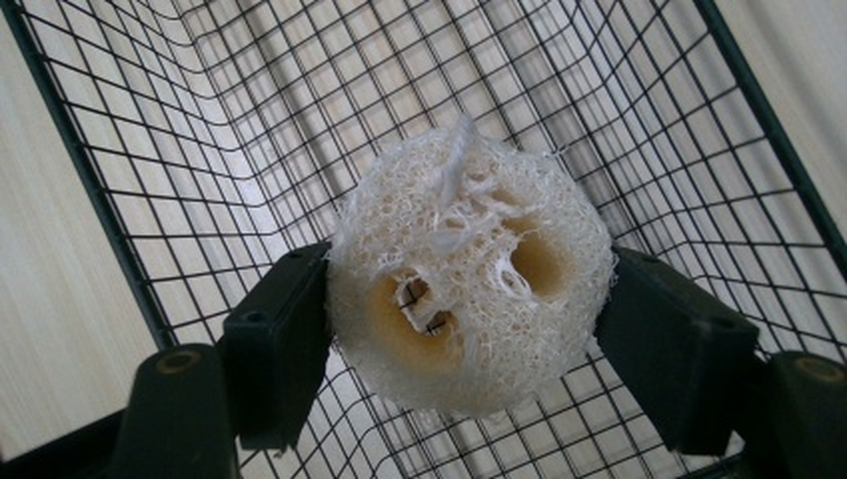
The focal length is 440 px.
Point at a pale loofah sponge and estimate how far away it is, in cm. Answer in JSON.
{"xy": [472, 258], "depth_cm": 7.5}
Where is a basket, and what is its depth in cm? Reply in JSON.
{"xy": [230, 104], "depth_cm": 18.9}
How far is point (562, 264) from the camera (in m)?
0.077
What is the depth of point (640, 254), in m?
0.089
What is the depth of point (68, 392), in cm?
20.4
